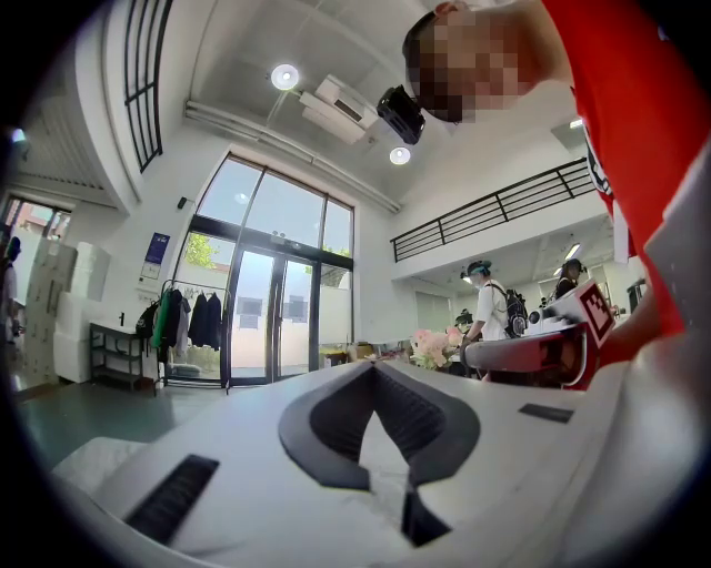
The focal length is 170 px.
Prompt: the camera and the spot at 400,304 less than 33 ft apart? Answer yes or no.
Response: yes

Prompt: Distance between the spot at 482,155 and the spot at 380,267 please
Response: 14.0 ft

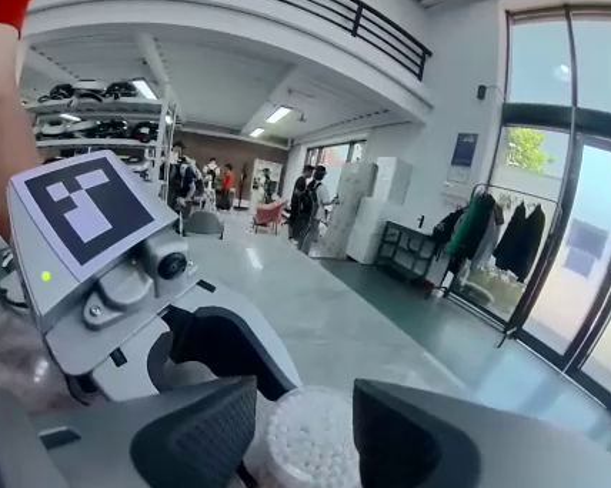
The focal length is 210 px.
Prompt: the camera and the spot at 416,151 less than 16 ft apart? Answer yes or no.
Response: yes

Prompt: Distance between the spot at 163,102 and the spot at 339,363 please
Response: 8.6 ft

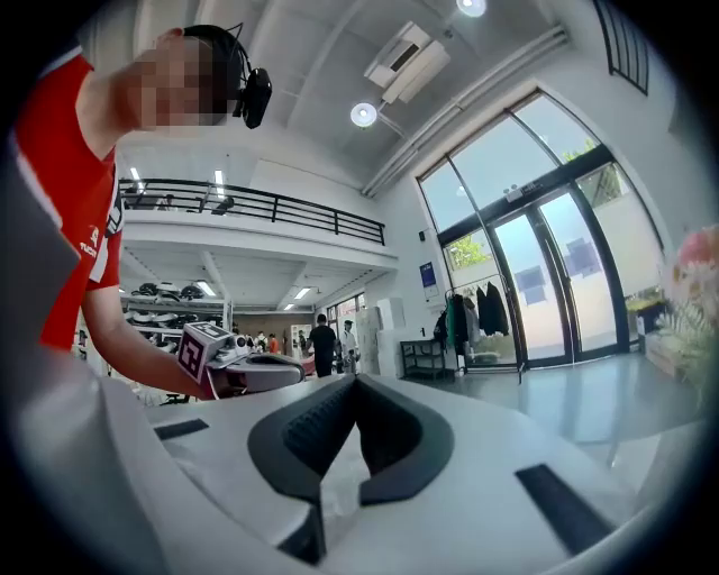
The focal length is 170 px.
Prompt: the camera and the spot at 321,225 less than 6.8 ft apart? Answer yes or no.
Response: no

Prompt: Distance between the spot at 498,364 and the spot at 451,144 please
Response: 14.8 ft

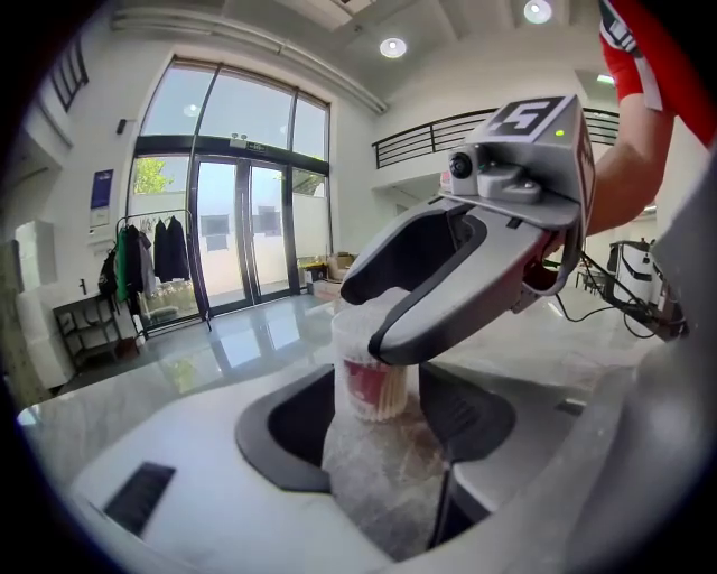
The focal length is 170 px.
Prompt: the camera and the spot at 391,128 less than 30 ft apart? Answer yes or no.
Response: yes

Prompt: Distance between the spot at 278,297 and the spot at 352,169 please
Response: 11.0 ft

